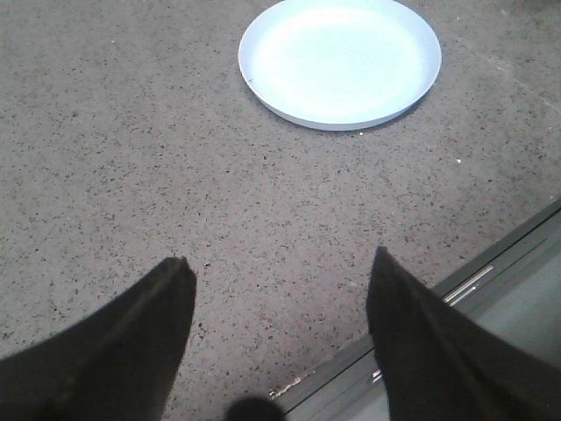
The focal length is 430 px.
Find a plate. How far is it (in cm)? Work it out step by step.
Location: (331, 65)
Edge pixels: (239, 65), (440, 65)
Size in pixels = 440 − 239 = 201 px
Physical size ≈ 17.9 cm
Depth = focal length × physical size / size in pixels = 430 × 17.9 / 201 = 38.3 cm
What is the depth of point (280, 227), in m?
0.32
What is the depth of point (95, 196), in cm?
34.2
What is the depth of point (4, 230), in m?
0.33
